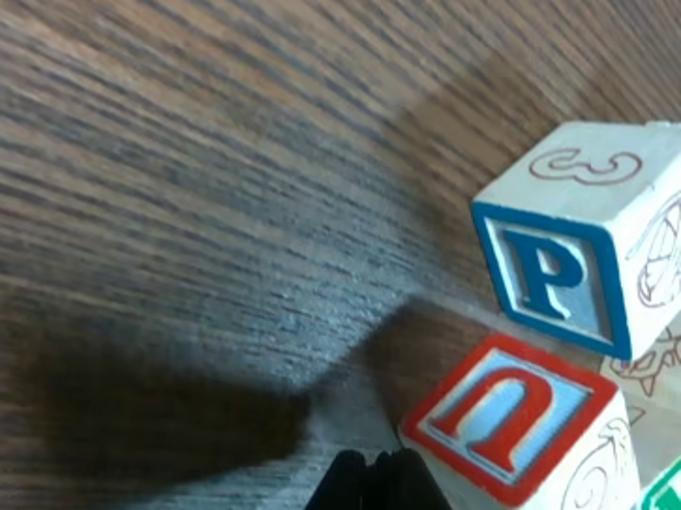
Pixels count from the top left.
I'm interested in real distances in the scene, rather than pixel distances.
Input: What's the length of the vector from the spot at pixel <293, 291> to the spot at pixel <620, 503>?
Output: 72mm.
Input: I want to know how far the spot at pixel <134, 160> is from the spot at pixel <10, 287>.
Output: 20mm.
Input: Which one is farther, camera-wise: the spot at pixel <620, 503> or the spot at pixel <10, 287>?
Output: The spot at pixel <620, 503>.
Input: how far away is the spot at pixel <293, 291> from the camera in this shot
Output: 93mm.
Input: Estimate depth: the spot at pixel <235, 8>.
Output: 79mm.
Input: Where along the depth axis is the spot at pixel <134, 160>, counting from the camera?
Output: 76mm.
Input: For the log: distance between the spot at pixel <235, 8> and the spot at pixel <529, 25>?
Output: 58mm.
